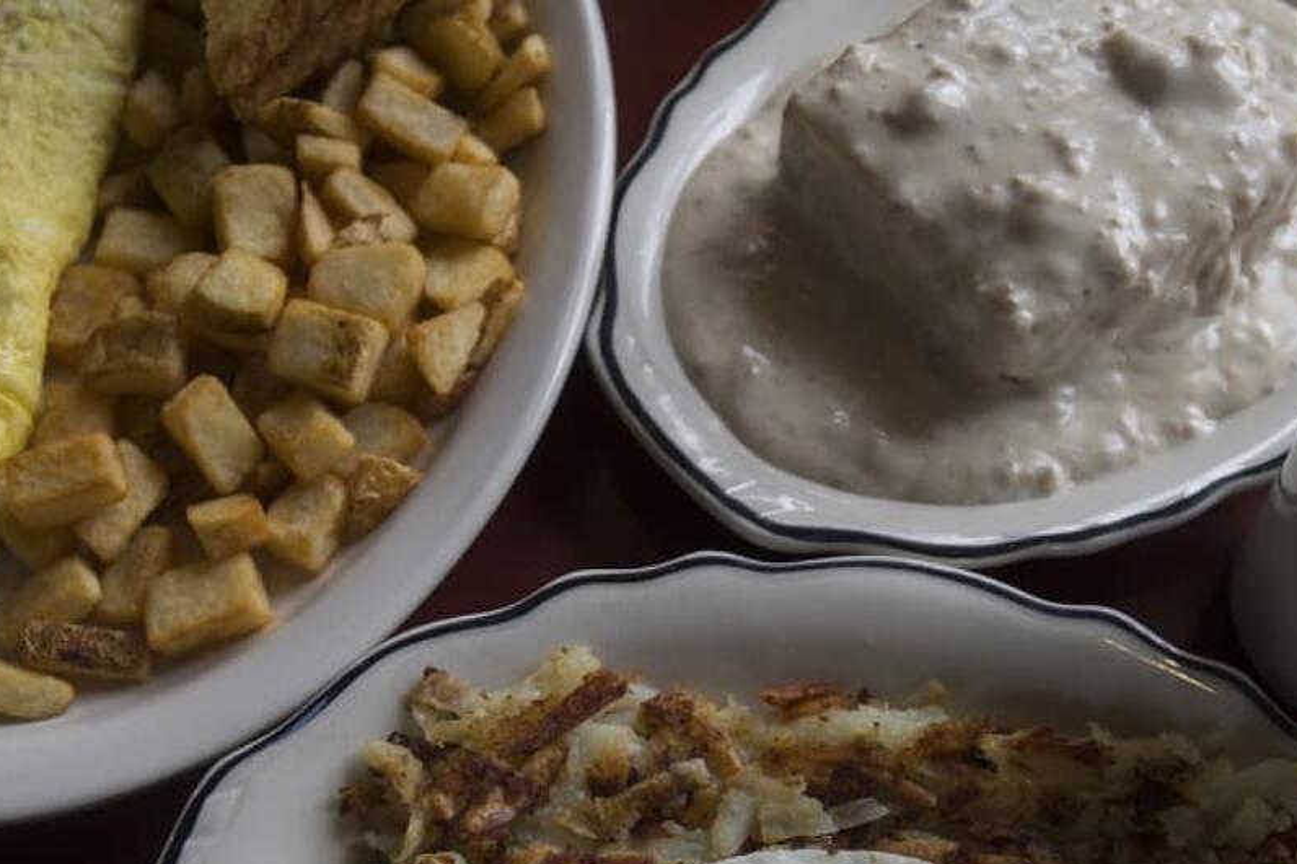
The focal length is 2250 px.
How far does the fried potato cube at [85, 651] extend at its longest? No need to be exact. Write numbers in words.
One inch
Estimate how far from the lens the hash browns is. No need to be exact. Write numbers in words.
Seventeen inches
